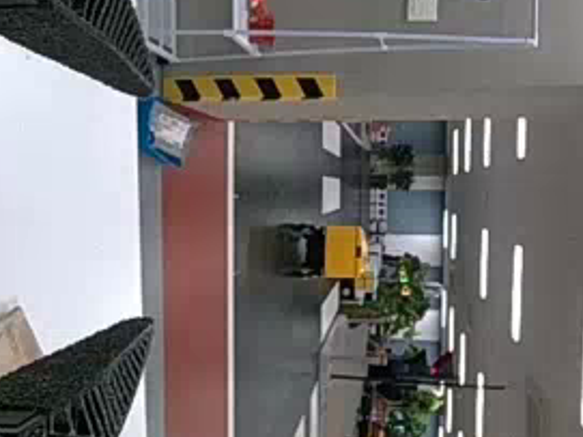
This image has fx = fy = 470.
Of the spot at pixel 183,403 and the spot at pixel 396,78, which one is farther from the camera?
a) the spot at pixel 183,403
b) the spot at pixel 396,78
a
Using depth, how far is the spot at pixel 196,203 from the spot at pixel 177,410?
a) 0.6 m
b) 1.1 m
b
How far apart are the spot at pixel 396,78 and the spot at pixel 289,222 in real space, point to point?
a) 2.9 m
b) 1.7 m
a
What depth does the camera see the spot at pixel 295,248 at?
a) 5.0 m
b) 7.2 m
a
